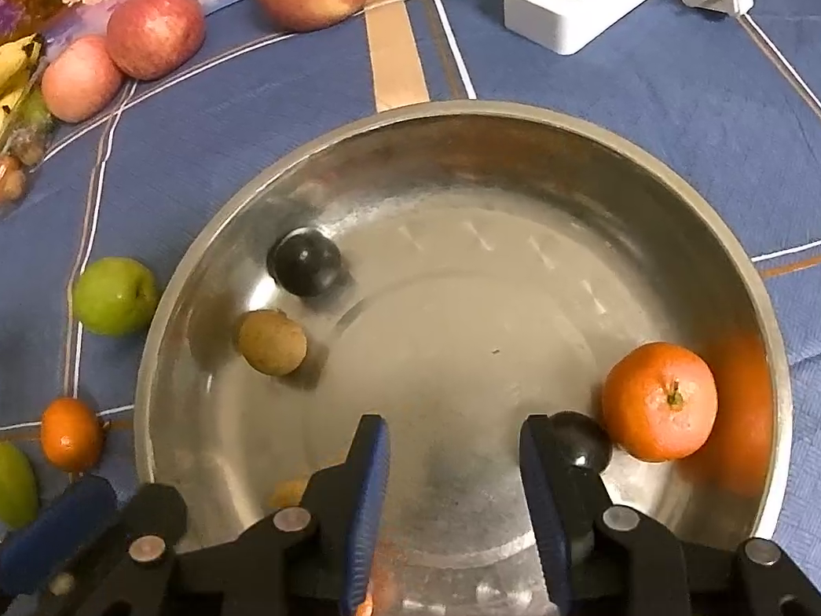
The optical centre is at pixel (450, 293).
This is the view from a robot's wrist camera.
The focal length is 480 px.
**Relative to the camera, where is the dark plum? Axes are x right, y down, z forward; units are millimetres.**
(-55, -17, 178)

**Estimate where the brown kiwi is relative to the camera in 3D, returning x, y, z in millimetres with axes x right, y down, z forward.**
(-65, 14, 168)

